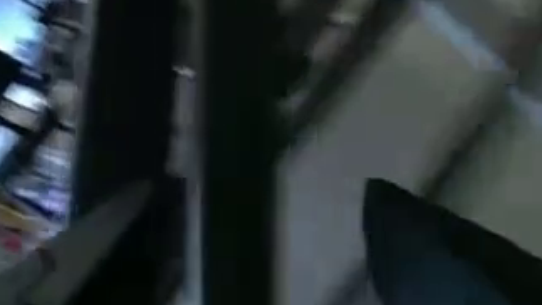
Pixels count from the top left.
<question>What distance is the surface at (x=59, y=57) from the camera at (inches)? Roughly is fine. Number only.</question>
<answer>117</answer>
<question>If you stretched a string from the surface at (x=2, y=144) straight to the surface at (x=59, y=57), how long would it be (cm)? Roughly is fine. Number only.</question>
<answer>59</answer>
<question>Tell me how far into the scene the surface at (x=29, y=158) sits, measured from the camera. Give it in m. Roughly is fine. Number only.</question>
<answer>3.02</answer>
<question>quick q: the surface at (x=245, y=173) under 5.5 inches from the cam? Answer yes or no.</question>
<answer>Yes.</answer>
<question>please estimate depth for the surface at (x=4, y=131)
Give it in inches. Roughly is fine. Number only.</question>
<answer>114</answer>
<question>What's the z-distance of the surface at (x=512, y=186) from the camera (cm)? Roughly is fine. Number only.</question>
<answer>167</answer>
